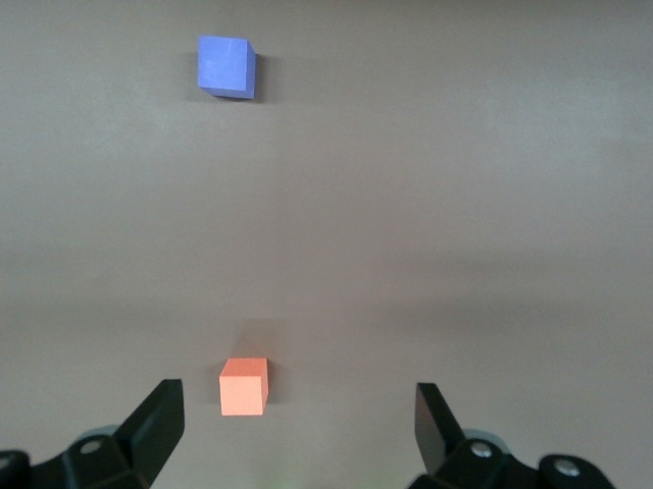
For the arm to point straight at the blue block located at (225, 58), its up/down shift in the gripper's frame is 25.1 cm up.
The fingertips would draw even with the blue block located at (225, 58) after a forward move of 34.8 cm.
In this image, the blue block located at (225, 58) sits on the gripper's left.
